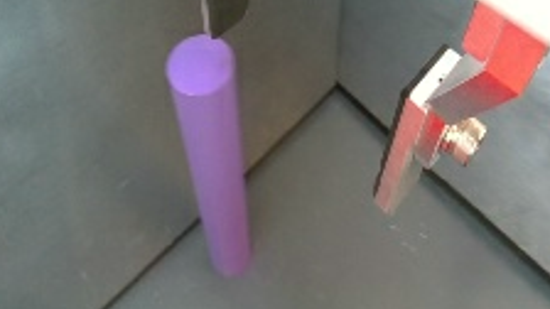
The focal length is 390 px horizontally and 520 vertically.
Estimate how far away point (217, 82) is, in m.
0.183
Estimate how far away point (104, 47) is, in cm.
27.2
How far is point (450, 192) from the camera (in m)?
0.332
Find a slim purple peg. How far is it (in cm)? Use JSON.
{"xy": [200, 72], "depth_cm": 18.6}
